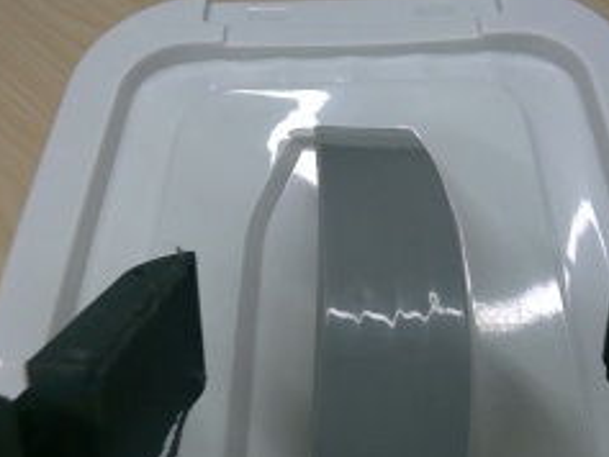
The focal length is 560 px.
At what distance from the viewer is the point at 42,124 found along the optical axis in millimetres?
349

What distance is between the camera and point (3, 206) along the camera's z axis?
1.061ft

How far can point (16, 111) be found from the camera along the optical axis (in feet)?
1.171

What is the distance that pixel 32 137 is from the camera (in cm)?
34.5

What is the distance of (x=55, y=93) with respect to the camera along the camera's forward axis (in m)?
0.360

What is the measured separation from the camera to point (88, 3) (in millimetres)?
396
